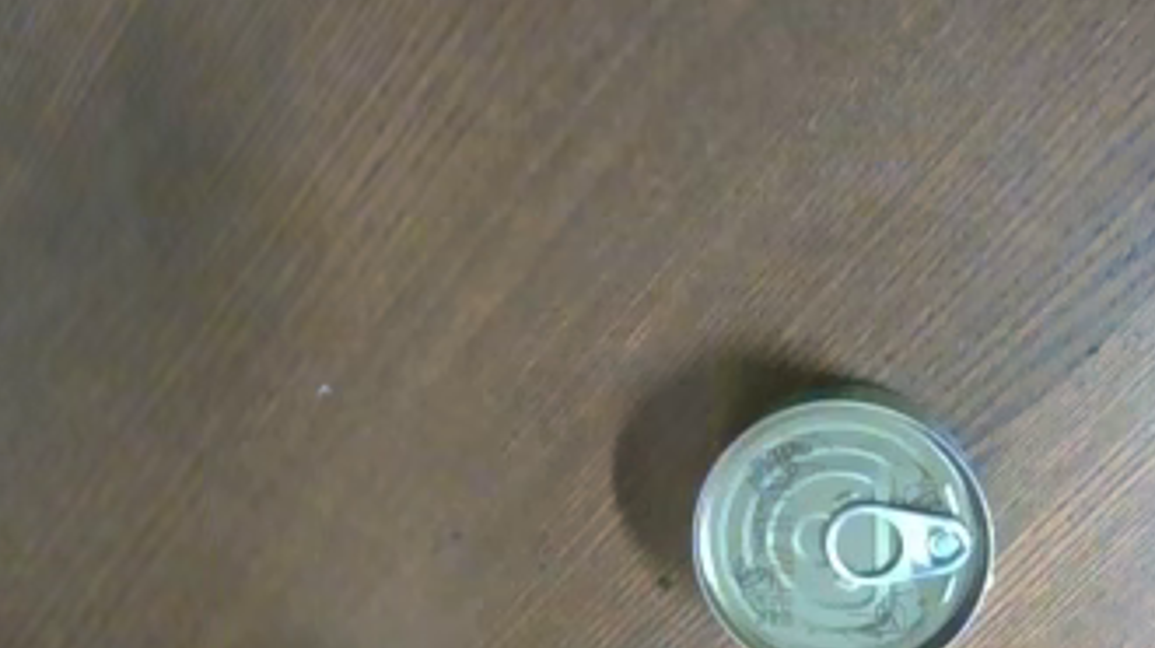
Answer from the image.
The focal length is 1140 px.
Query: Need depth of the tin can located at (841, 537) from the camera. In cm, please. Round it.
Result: The tin can located at (841, 537) is at a depth of 29 centimeters.
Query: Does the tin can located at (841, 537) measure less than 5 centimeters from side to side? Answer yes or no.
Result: No.
